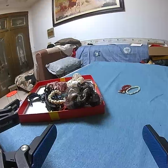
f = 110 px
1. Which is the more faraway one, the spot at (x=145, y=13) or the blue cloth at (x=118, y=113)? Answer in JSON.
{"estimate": "spot at (x=145, y=13)"}
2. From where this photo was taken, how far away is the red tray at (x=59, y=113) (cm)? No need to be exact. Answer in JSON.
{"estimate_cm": 27}
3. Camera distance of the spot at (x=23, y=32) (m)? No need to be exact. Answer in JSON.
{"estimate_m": 3.16}
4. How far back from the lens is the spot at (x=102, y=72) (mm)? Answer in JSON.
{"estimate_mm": 613}
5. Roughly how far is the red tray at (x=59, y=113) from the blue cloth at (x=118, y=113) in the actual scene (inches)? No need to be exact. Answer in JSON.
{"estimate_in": 6}
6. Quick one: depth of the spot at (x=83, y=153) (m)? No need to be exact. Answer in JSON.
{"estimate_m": 0.18}
